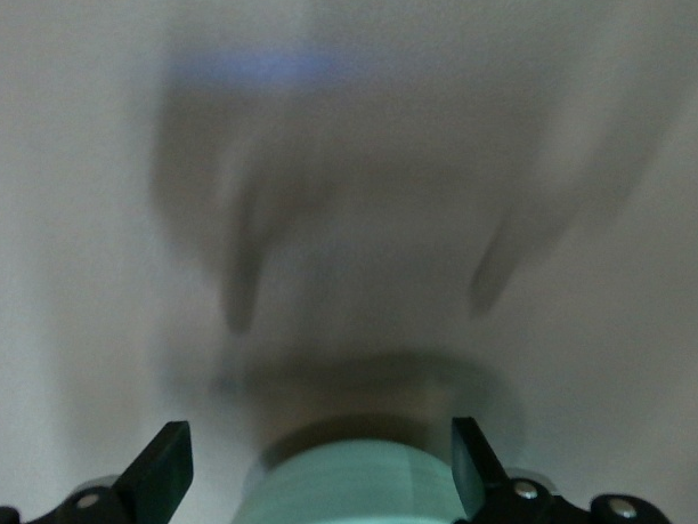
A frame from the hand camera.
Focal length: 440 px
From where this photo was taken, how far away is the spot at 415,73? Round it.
It's about 13 cm away.
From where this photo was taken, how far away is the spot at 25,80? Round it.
It's about 12 cm away.
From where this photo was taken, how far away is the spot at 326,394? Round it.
It's about 19 cm away.
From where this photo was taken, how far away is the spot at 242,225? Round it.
It's about 15 cm away.
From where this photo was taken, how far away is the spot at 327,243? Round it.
It's about 15 cm away.
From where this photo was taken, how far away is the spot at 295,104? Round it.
It's about 13 cm away.
